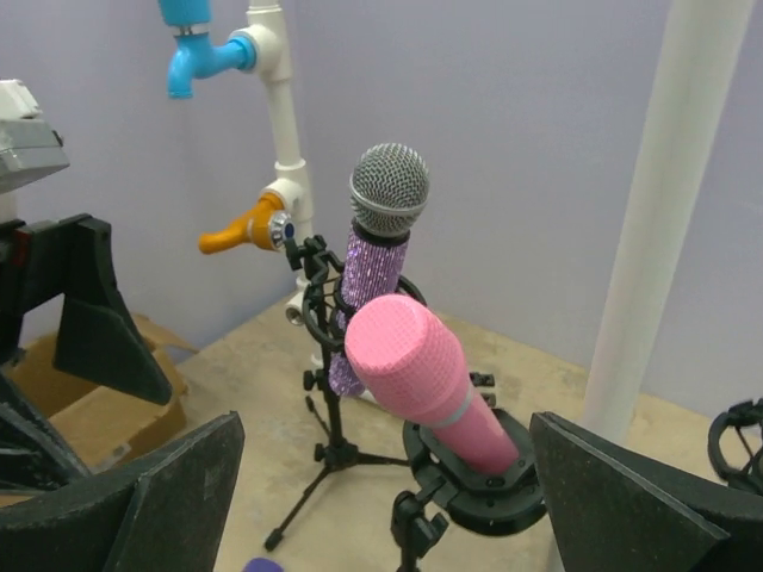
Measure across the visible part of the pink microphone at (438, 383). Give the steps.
Real size ~ 3.7 cm
Edge pixels: (404, 419), (465, 357)
Apparent size = sqrt((465 - 404)**2 + (419 - 357)**2) = 87 px
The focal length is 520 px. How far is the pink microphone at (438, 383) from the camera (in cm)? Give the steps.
Distance = focal length * real size / apparent size = 520 * 3.7 / 87 = 22.1 cm
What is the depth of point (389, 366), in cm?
20.0
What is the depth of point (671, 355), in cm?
66.6
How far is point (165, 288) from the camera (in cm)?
76.8
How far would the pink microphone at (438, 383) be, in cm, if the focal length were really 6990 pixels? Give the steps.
Distance = focal length * real size / apparent size = 6990 * 3.7 / 87 = 297.3 cm
